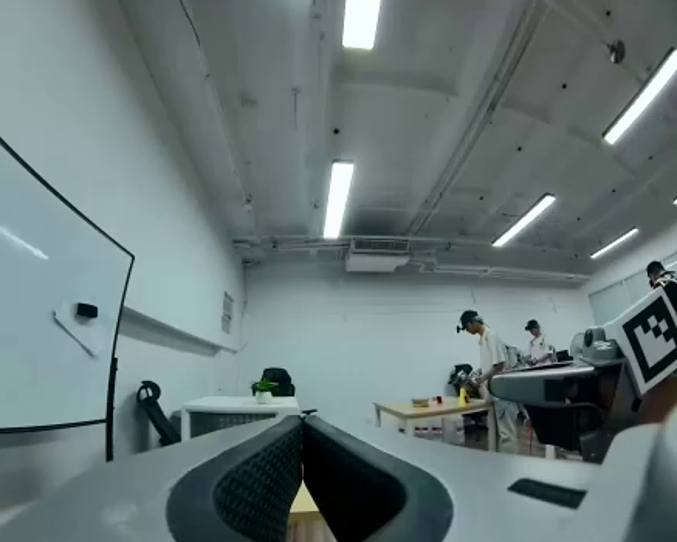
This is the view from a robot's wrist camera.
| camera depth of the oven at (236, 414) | 66.3 cm |
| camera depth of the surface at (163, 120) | 136.2 cm |
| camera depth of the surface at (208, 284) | 226.6 cm |
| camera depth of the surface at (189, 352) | 194.3 cm |
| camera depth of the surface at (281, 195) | 280.5 cm |
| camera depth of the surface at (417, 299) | 399.3 cm |
